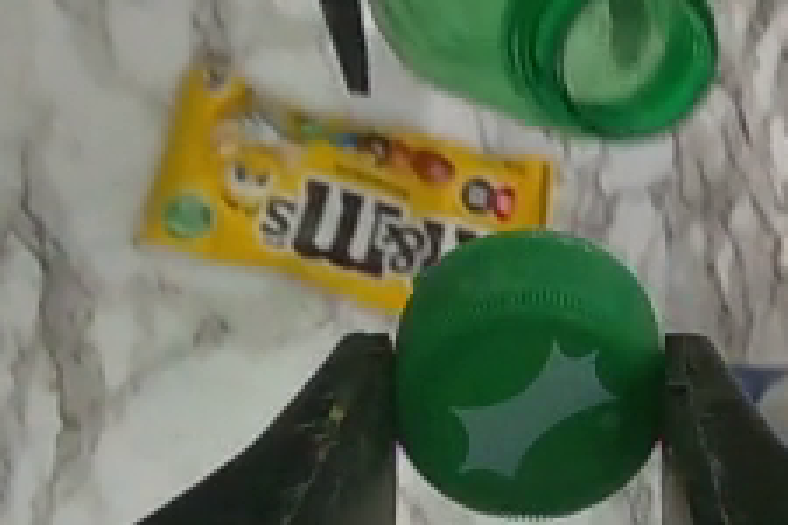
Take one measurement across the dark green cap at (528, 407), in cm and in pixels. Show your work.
True span ≈ 2.9 cm
Edges: (528, 232), (528, 516)
Span in pixels = 516 - 232 = 284 px
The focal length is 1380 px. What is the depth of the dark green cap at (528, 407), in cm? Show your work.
Depth = focal length × true span / span in pixels = 1380 × 2.9 / 284 = 14.1 cm
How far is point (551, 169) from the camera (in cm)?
47.6
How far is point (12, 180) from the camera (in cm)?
42.0
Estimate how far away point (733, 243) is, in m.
0.498
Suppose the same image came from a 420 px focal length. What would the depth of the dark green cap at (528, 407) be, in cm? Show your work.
Depth = focal length × true span / span in pixels = 420 × 2.9 / 284 = 4.3 cm
